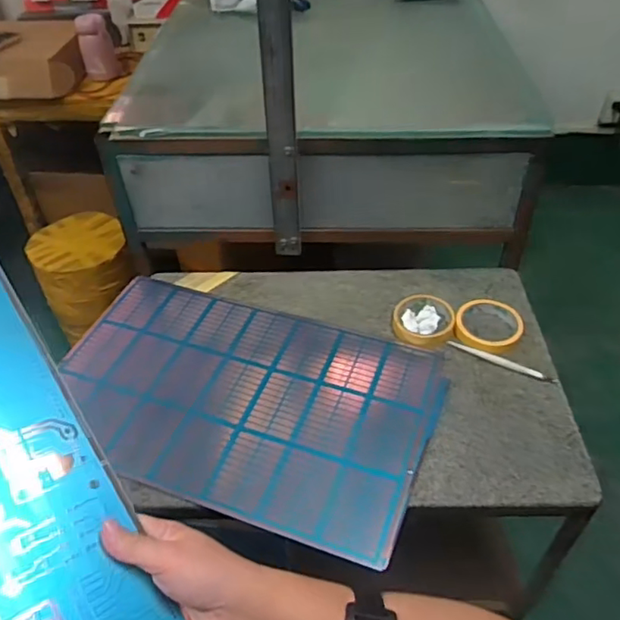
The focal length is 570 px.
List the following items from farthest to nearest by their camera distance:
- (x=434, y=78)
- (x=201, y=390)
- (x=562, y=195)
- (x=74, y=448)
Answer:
1. (x=562, y=195)
2. (x=434, y=78)
3. (x=201, y=390)
4. (x=74, y=448)

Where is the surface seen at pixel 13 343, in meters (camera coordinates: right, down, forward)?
(-0.236, 0.027, 0.455)

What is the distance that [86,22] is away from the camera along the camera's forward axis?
123.0 centimetres

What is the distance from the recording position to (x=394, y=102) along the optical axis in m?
1.099

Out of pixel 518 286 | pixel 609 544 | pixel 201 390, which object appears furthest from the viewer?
pixel 609 544

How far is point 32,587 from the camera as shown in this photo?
1.196ft

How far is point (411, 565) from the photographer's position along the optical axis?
3.151 feet

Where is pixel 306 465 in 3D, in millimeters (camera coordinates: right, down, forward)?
(-4, 187, 690)

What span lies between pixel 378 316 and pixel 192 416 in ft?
1.019

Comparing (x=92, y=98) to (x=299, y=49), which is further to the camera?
(x=92, y=98)

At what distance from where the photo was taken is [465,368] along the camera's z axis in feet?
2.573

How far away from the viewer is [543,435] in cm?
71.8

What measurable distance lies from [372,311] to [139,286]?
14.80 inches

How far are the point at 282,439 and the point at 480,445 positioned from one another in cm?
24.5

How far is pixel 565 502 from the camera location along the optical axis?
0.654 m

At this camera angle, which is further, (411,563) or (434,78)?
(434,78)

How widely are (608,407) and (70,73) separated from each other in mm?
1511

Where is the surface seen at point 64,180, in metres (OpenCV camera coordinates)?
(-0.651, -0.342, 1.512)

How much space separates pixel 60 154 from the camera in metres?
1.476

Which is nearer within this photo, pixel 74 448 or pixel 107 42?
pixel 74 448

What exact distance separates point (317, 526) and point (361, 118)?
0.794 meters

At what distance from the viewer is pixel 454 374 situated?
0.778 metres

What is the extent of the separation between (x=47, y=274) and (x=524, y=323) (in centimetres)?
95.9
